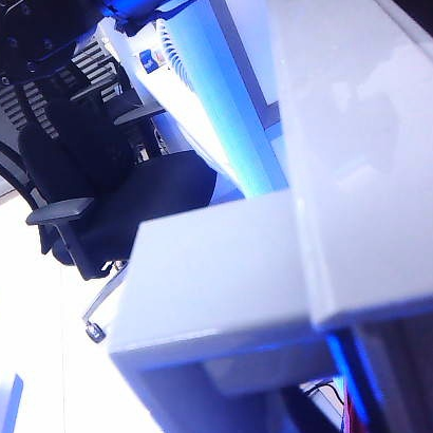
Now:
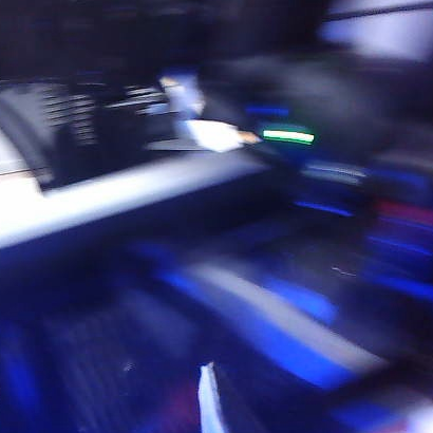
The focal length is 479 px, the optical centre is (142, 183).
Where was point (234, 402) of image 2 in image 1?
on the gripper
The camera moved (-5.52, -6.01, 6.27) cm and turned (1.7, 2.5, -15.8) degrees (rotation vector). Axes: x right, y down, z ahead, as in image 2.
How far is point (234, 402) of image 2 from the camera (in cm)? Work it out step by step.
In image 1: it moves with the camera, so can't triangulate
Estimated depth ≈ 8.9 cm
